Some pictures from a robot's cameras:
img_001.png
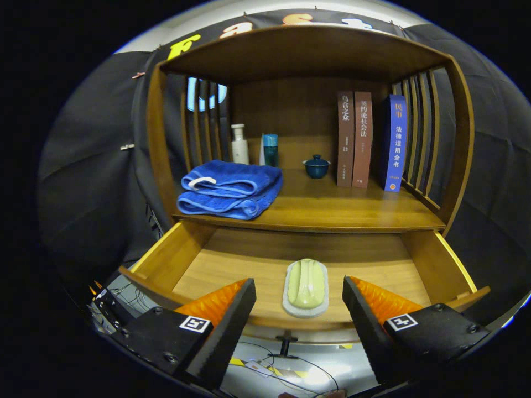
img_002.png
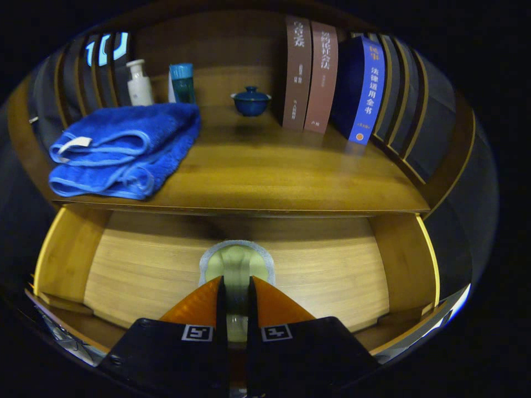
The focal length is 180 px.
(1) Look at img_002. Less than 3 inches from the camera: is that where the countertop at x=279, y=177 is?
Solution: No
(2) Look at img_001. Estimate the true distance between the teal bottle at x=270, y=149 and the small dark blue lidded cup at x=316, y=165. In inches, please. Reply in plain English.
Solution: I'd say 4.9 inches.
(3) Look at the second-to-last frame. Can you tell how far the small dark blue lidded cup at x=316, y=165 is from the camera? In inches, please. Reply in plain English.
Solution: Close to 17.3 inches.
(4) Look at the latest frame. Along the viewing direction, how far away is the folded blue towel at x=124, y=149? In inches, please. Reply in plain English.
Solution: 5.1 inches, roughly.
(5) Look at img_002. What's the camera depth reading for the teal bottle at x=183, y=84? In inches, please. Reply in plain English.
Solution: Maybe 8.6 inches.
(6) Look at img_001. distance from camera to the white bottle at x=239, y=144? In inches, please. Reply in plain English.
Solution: Somewhere near 18.4 inches.
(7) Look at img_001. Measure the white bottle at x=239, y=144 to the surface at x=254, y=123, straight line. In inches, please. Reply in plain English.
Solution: Roughly 5.8 inches in a straight line.
